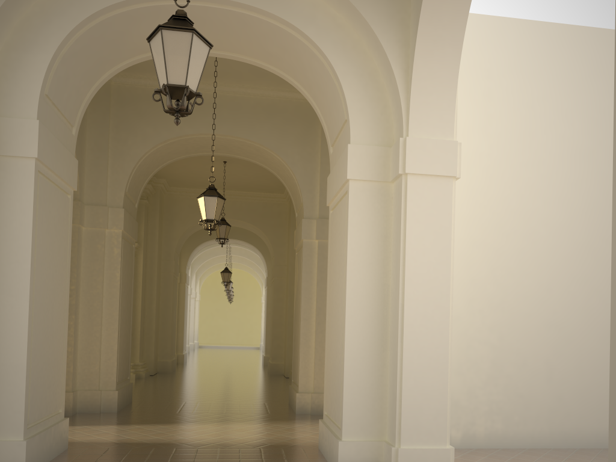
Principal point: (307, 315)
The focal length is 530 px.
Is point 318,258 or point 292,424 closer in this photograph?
point 292,424

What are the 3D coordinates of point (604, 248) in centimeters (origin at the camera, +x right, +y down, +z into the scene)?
(470, -106, 837)

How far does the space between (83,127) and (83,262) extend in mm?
2556

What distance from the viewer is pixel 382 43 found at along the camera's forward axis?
611 cm

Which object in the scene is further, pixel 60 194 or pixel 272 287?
pixel 272 287

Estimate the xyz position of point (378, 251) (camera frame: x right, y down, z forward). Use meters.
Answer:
(0.86, -0.78, 6.43)

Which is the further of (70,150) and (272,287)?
(272,287)

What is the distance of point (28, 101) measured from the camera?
5.92m

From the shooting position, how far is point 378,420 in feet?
20.9

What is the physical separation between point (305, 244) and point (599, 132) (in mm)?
5503

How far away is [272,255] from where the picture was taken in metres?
19.8

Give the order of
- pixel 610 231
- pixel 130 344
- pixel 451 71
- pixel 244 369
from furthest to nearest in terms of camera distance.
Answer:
1. pixel 244 369
2. pixel 130 344
3. pixel 610 231
4. pixel 451 71

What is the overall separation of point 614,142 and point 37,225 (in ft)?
18.9

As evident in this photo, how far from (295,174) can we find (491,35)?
4.36 metres

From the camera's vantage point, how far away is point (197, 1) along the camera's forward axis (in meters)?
6.36

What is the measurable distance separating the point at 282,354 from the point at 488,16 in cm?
1317

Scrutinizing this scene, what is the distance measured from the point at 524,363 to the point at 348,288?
11.6 ft

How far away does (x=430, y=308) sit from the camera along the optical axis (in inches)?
240

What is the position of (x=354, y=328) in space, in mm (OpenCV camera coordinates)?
(564, 166, 6368)

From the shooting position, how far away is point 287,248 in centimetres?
1916

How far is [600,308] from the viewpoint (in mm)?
8335

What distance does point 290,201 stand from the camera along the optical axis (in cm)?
1884

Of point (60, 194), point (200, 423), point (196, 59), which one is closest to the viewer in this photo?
point (196, 59)
